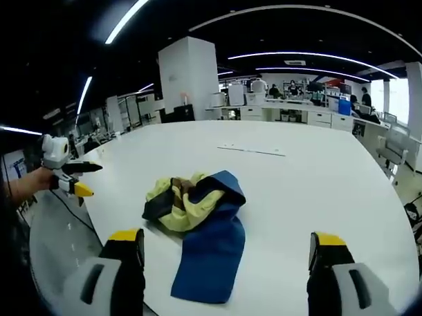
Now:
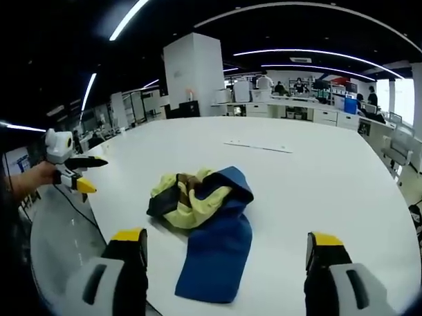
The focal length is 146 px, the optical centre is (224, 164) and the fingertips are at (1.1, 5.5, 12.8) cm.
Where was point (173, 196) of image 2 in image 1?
[167, 199]
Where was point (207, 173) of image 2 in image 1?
[201, 177]
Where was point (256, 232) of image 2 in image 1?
[249, 234]
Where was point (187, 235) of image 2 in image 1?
[182, 238]
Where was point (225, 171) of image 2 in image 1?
[217, 174]
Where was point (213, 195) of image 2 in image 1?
[206, 198]
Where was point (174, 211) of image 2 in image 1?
[169, 215]
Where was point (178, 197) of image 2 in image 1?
[172, 201]
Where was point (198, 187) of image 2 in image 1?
[191, 190]
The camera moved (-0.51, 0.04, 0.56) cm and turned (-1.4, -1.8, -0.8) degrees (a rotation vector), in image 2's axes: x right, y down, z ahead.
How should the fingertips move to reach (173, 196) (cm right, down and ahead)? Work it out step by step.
Same point in image 1: (167, 199)
Lens distortion: small
Corrected for the turn = (167, 199) rotated by (1.4, 1.8, 0.8) degrees = (172, 194)
Shift in y = 194 − 196 = -2 px, too small to triangulate
Depth ≈ 27.4 cm
Right of the camera ≈ -10.1 cm
Down from the camera ≈ 6.3 cm
Offset = (right, down, depth) − fingertips = (-10.1, 6.3, 27.4) − (1.1, 5.5, 12.8) = (-11.2, 0.8, 14.6) cm
If I closed now, would that point be between the fingertips? no
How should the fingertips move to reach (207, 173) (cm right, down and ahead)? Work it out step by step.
Same point in image 1: (201, 177)
Lens distortion: small
Corrected for the turn = (201, 177) rotated by (1.4, 1.8, 0.8) degrees = (206, 173)
Shift in x = 206 − 207 = -1 px, too small to triangulate
Depth ≈ 31.0 cm
Right of the camera ≈ -3.5 cm
Down from the camera ≈ 2.1 cm
Offset = (right, down, depth) − fingertips = (-3.5, 2.1, 31.0) − (1.1, 5.5, 12.8) = (-4.6, -3.4, 18.2) cm
If I closed now, would that point be between the fingertips? no
